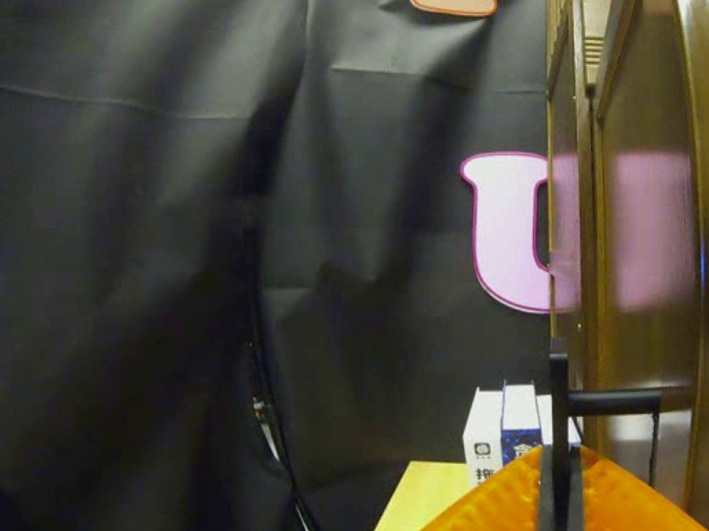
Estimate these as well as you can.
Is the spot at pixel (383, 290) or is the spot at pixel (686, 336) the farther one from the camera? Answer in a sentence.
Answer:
As for the spot at pixel (383, 290) and the spot at pixel (686, 336), the farther away is the spot at pixel (383, 290).
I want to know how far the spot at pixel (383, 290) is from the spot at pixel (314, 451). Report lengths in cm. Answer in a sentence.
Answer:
The 3D distance between the spot at pixel (383, 290) and the spot at pixel (314, 451) comes to 30.3cm.
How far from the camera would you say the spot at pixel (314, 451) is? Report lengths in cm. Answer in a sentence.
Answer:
The spot at pixel (314, 451) sits 63.1cm from the camera.
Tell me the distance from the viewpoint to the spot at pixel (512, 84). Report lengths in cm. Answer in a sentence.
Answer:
The image puts the spot at pixel (512, 84) at a depth of 64.5cm.
